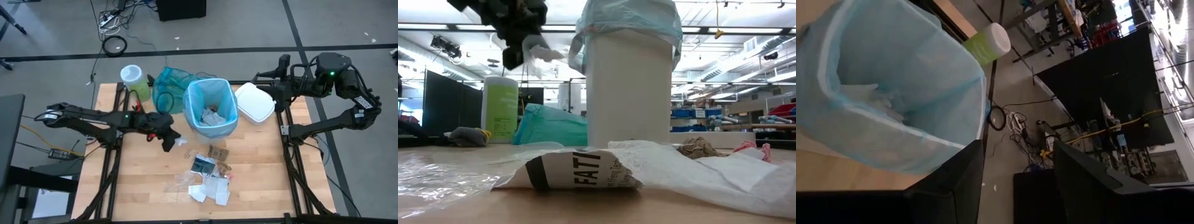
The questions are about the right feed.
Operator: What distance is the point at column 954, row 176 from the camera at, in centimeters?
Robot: 6.7
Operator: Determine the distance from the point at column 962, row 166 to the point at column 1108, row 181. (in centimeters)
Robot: 4.9
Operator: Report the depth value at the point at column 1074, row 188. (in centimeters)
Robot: 7.8
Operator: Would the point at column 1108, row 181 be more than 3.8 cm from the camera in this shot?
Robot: yes
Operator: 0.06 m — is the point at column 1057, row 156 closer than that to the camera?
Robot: no
